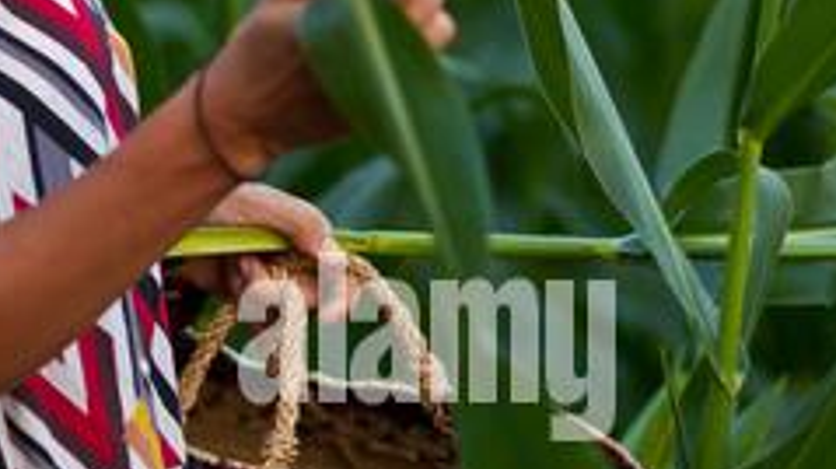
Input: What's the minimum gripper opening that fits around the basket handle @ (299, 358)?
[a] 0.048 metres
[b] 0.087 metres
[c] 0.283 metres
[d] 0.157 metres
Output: [d]
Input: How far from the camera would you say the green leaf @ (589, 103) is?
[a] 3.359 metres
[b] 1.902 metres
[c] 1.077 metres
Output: [a]
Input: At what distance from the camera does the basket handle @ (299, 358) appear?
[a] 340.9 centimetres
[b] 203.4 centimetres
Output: [a]
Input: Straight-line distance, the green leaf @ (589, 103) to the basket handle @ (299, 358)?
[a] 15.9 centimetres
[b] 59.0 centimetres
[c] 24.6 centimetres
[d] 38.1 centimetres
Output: [c]
